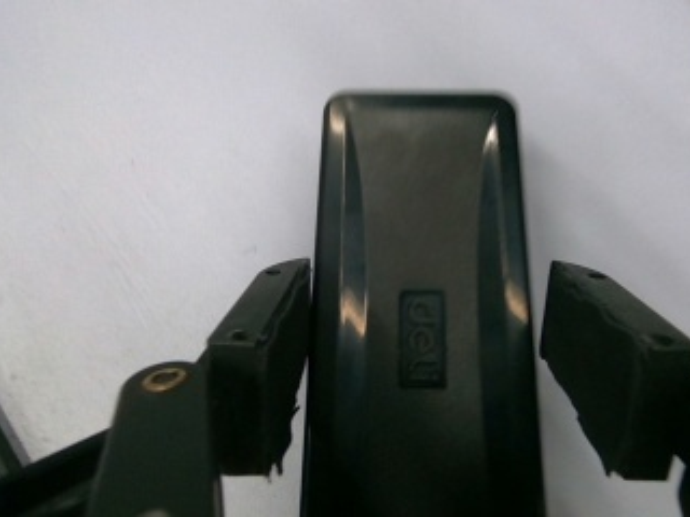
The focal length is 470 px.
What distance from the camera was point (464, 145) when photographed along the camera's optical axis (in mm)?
86

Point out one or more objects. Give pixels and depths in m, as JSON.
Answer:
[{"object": "black eraser", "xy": [421, 291], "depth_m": 0.080}]

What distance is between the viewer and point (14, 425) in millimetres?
132

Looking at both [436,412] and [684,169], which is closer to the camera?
[436,412]

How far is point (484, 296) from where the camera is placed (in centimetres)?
7.9

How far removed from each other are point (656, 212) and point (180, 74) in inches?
6.28

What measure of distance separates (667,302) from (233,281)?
0.405ft

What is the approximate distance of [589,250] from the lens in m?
0.131

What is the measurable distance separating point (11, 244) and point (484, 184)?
0.144 m

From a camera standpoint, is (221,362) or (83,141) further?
(83,141)

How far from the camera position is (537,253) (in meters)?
0.132

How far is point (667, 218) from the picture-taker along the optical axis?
0.131 meters

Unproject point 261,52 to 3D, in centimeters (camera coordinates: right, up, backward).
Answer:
(-2.8, 7.1, -16.3)

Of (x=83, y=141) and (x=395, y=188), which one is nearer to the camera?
(x=395, y=188)

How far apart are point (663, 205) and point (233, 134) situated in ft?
0.441

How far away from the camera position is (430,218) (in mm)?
83

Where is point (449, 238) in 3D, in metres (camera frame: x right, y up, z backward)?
(0.019, 0.004, -0.082)

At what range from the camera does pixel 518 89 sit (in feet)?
0.487
